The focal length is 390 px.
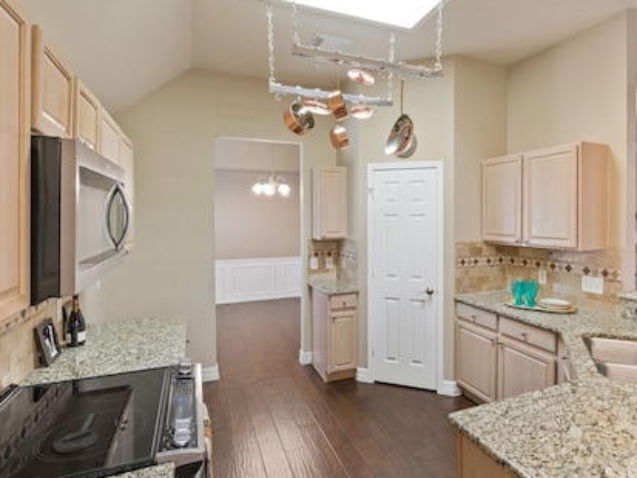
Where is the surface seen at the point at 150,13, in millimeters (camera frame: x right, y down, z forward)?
(-937, -1299, 2265)

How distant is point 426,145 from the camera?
11.1 ft

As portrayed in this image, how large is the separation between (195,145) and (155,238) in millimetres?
943

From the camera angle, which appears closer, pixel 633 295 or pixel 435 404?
pixel 633 295

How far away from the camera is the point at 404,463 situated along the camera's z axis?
2537 millimetres

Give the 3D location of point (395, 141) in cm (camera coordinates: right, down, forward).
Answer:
(60, -74, 280)

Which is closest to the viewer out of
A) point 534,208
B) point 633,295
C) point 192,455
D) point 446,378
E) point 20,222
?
point 20,222

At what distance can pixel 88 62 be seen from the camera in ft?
7.43

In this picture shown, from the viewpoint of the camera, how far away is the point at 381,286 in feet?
12.0

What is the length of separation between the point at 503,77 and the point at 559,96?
653mm

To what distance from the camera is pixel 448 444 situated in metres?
2.68

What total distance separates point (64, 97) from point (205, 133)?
2.51 metres

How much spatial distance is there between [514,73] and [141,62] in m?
3.13

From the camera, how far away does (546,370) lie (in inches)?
95.9

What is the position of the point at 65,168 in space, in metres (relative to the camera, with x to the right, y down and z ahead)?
(-0.65, -0.19, 1.10)

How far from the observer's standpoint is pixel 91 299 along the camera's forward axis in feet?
10.9

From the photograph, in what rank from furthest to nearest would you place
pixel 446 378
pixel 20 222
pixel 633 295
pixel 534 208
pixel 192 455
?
pixel 446 378
pixel 534 208
pixel 633 295
pixel 192 455
pixel 20 222

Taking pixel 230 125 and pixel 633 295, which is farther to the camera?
pixel 230 125

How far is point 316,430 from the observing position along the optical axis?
118 inches

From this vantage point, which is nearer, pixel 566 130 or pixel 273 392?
pixel 566 130

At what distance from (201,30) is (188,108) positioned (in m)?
0.98

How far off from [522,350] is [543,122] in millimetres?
1897

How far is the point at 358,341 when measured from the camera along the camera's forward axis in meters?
3.81
